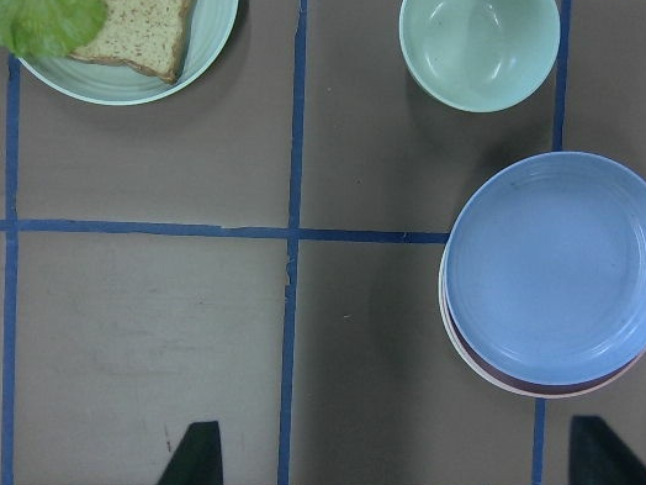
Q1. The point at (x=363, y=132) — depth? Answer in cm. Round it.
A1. Approximately 52 cm.

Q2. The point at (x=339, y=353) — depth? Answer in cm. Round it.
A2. Approximately 53 cm.

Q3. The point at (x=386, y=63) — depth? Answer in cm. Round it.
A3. Approximately 52 cm.

